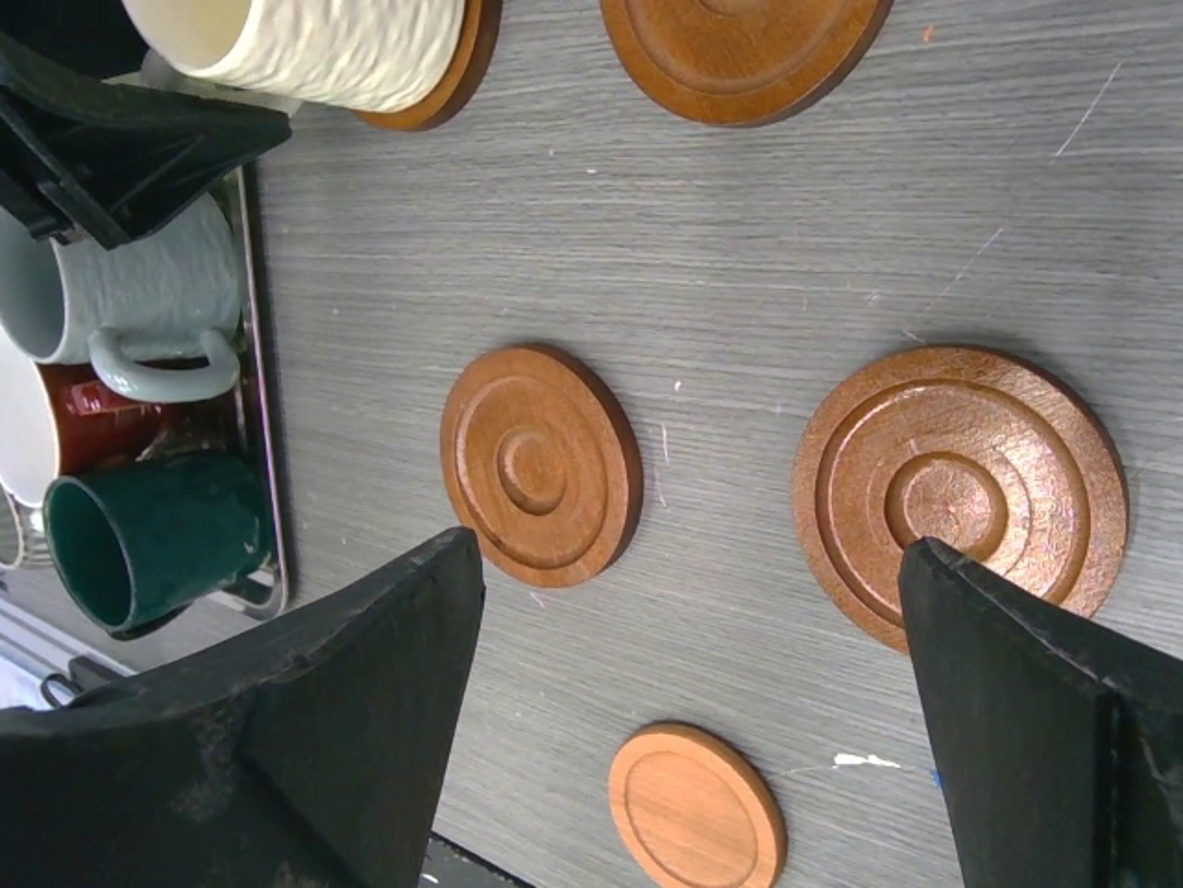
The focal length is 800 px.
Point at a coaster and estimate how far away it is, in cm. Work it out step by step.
Position in the image: (958, 452)
Endpoints: (798, 522), (1115, 459)
Size in pixels = sqrt((1115 - 798)^2 + (522 - 459)^2) = 323 px
True size: about 10.6 cm
Distance = focal length * true size / size in pixels = 800 * 10.6 / 323 = 26.3 cm
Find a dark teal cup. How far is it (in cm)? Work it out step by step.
Position in the image: (158, 526)
Endpoints: (146, 463), (175, 610)
Size in pixels = sqrt((175 - 146)^2 + (610 - 463)^2) = 150 px
True size: about 8.3 cm
Distance = focal length * true size / size in pixels = 800 * 8.3 / 150 = 44.3 cm
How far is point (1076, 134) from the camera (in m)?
0.231
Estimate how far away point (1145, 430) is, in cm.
23.9
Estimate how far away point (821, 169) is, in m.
0.270
